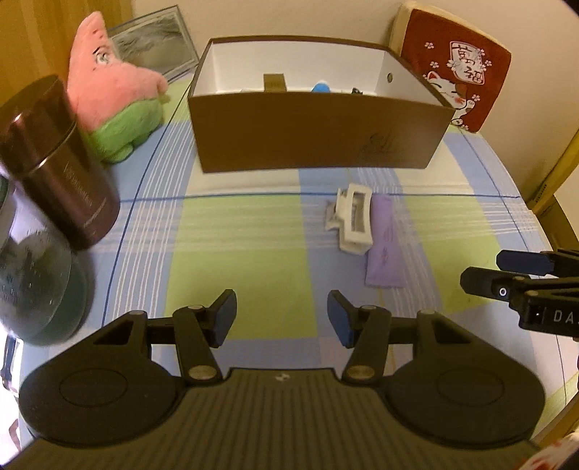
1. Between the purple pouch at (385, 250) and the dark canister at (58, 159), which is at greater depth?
The purple pouch is more distant.
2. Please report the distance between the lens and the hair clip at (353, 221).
I'd estimate 28.4 centimeters.
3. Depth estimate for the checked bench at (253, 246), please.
About 28.9 centimeters.
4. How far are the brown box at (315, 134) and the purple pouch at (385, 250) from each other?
It comes to 15.7 centimeters.
